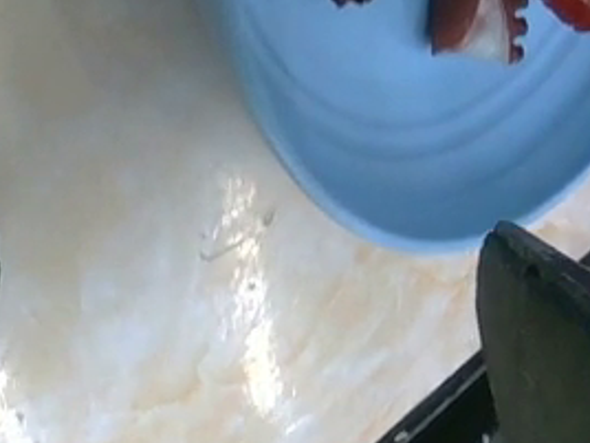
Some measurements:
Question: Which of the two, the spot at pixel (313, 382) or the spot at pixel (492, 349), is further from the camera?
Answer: the spot at pixel (313, 382)

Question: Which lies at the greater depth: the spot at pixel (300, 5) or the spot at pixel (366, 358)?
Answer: the spot at pixel (366, 358)

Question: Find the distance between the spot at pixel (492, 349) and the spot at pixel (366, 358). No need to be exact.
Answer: 0.11 m

